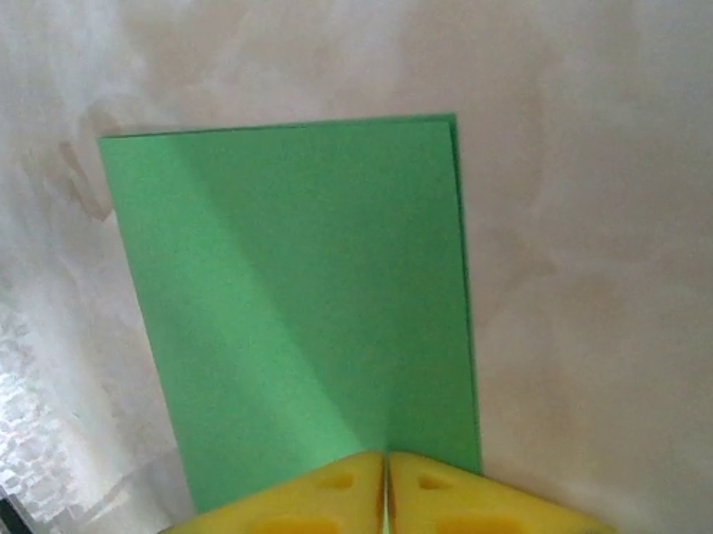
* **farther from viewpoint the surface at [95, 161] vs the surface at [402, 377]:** The surface at [95, 161]
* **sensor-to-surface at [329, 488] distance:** 8 centimetres
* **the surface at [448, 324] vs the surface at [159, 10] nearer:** The surface at [448, 324]
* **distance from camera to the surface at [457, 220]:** 7 centimetres
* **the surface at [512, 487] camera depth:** 8 centimetres
